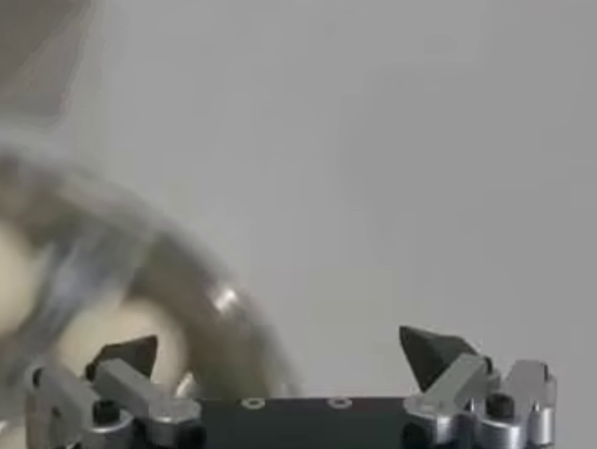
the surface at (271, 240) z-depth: 635 mm
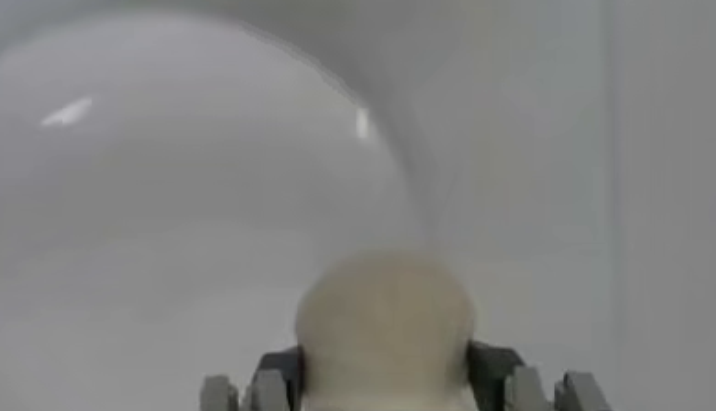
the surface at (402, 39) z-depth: 434 mm
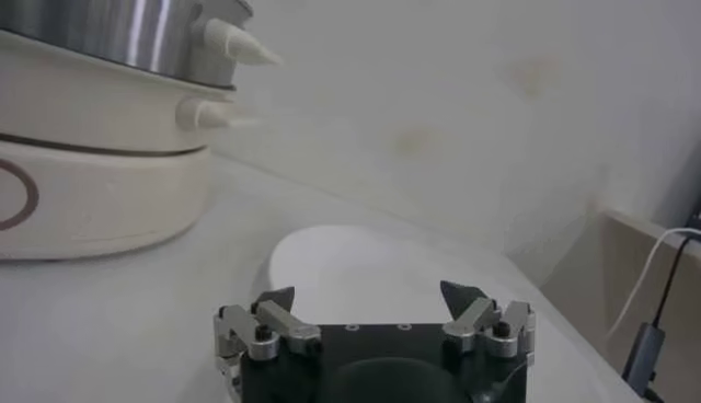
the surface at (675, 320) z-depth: 497 mm
